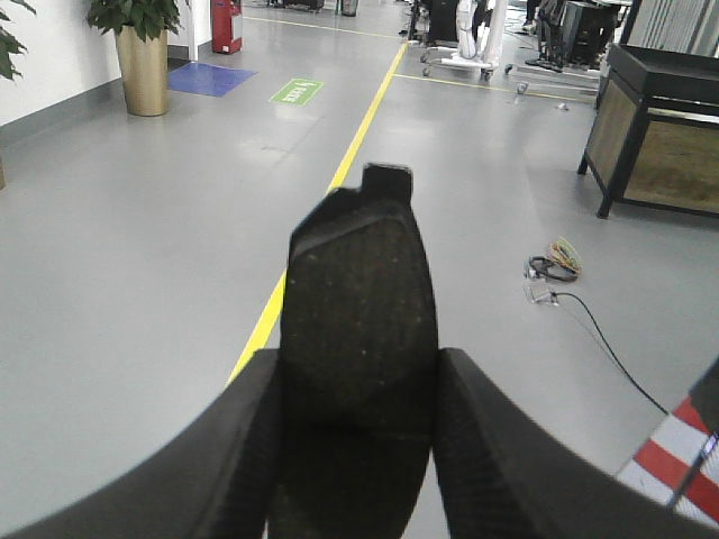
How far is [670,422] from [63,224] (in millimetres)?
2200

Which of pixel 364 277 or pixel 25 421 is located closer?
pixel 364 277

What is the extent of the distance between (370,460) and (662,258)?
9.017 ft

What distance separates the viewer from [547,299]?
2.127 metres

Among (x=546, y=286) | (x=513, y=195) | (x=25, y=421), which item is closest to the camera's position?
(x=25, y=421)

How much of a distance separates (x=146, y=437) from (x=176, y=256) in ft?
2.854

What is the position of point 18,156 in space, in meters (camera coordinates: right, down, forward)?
(-1.699, -0.483, 2.782)

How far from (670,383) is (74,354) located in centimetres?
183.4

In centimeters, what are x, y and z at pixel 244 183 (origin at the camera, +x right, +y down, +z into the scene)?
(-57.1, -34.6, 274.6)

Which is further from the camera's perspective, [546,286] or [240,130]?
[240,130]

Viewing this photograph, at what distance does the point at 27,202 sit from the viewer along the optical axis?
238.4 centimetres

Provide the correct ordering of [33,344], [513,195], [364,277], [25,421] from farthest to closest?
1. [513,195]
2. [33,344]
3. [25,421]
4. [364,277]

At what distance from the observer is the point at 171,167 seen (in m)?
2.842

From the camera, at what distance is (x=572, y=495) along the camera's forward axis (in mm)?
70

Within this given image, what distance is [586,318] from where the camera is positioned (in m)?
2.051

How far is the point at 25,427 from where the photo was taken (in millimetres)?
1390

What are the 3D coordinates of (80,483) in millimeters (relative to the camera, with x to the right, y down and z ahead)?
(-635, 523, 1271)

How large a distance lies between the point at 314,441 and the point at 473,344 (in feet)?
5.915

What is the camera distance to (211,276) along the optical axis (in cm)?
202.7

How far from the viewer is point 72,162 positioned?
9.147 ft

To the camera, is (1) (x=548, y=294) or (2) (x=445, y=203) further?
(2) (x=445, y=203)

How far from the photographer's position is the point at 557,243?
2.390 m

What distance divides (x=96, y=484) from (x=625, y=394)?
1487mm
